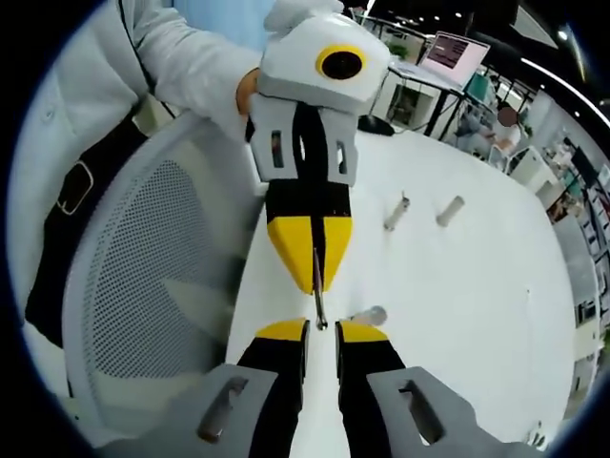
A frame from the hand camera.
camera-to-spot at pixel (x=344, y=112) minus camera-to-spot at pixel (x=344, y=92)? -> The spot at pixel (x=344, y=112) is 24 mm farther back.
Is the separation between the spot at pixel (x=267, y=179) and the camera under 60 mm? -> No.
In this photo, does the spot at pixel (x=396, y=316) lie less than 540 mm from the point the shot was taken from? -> Yes.
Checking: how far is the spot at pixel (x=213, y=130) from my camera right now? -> It's roughly 217 mm from the lens.
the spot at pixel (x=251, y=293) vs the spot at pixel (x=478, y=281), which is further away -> The spot at pixel (x=478, y=281) sits farther back.
